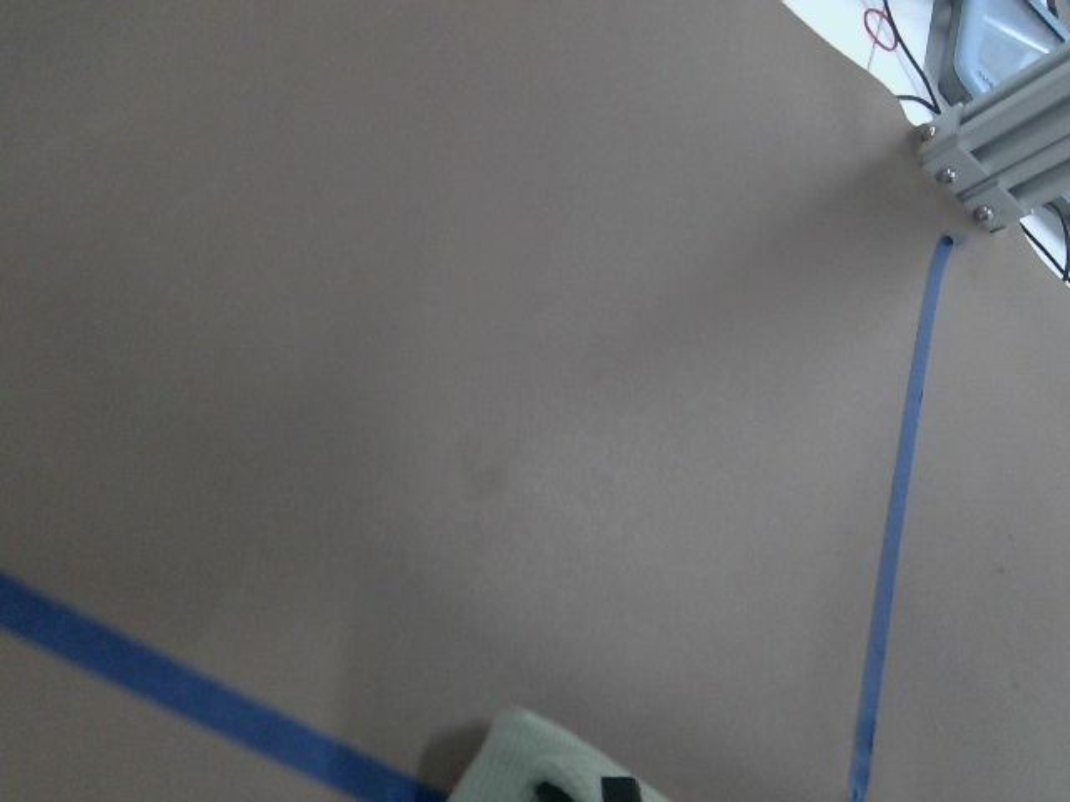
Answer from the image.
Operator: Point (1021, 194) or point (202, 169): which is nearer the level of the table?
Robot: point (202, 169)
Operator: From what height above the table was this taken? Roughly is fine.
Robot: approximately 0.22 m
